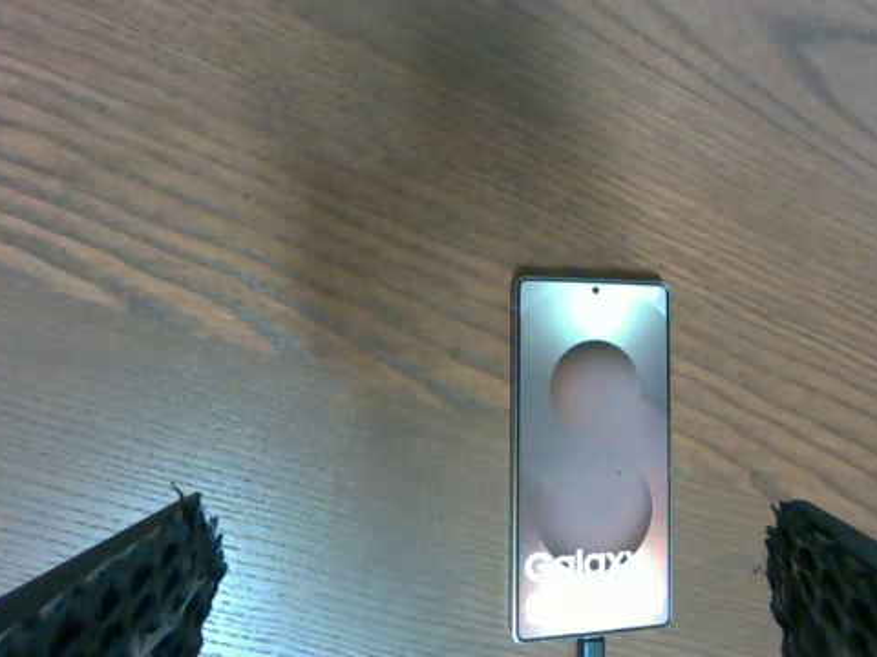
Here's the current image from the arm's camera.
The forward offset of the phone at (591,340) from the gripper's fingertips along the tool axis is 17.2 centimetres.
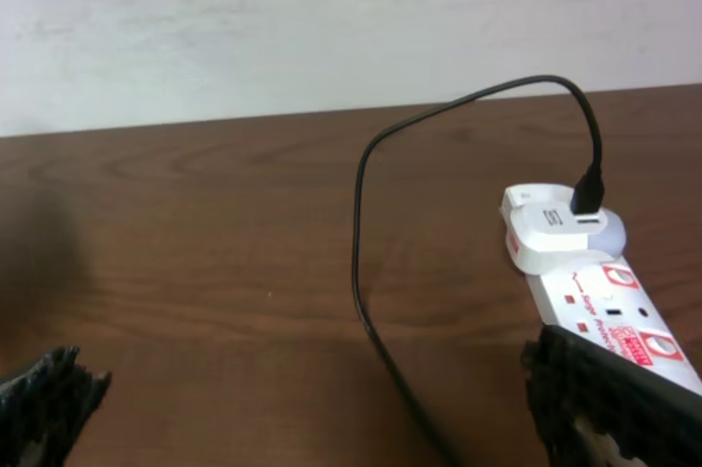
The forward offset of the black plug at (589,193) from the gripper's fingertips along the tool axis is 20.5 centimetres.
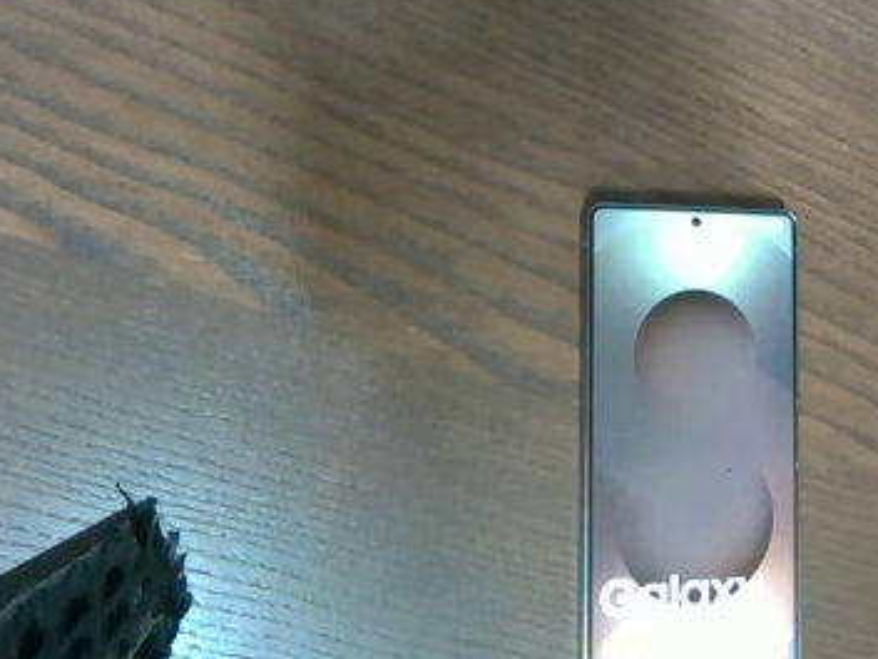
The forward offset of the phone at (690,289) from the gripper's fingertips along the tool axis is 17.2 centimetres.
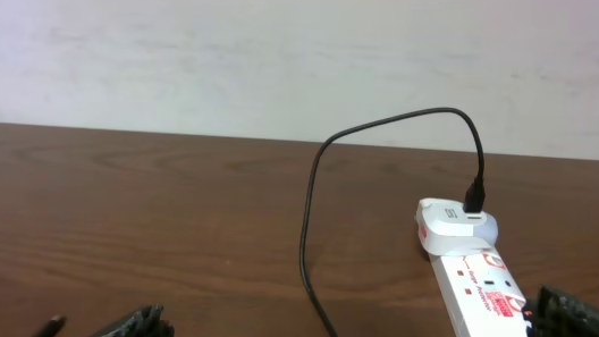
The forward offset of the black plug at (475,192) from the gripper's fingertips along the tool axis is 23.7 centimetres.
